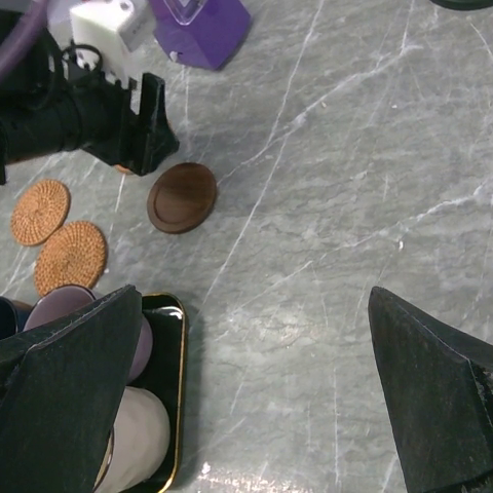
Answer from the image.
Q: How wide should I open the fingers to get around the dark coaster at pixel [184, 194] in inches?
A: Best guess: 3.5 inches.
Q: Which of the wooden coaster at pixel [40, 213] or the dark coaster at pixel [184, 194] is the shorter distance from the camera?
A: I'd say the dark coaster.
